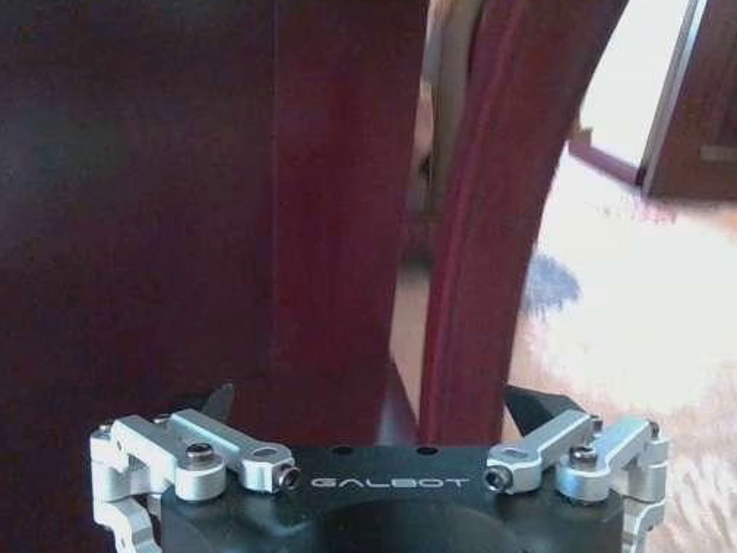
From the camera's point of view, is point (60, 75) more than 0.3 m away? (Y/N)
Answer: Y
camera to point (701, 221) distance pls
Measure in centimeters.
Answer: approx. 175.6 cm
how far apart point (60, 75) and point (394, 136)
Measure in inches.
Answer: approx. 16.1 in
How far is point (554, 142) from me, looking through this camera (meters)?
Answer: approx. 0.387 m
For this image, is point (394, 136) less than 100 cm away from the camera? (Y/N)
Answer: Y
